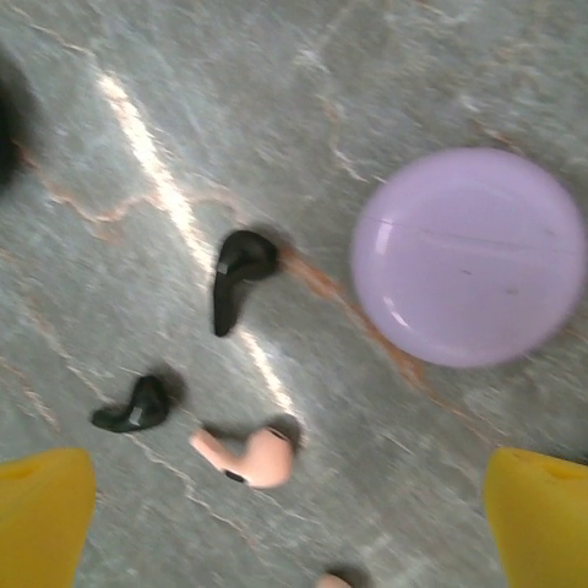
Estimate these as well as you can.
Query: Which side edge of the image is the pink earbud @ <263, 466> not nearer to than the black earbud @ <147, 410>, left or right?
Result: Left
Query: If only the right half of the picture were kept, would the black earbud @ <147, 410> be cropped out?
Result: Yes
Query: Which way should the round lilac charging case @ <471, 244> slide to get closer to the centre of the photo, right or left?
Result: Left
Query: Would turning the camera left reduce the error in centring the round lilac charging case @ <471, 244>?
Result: No
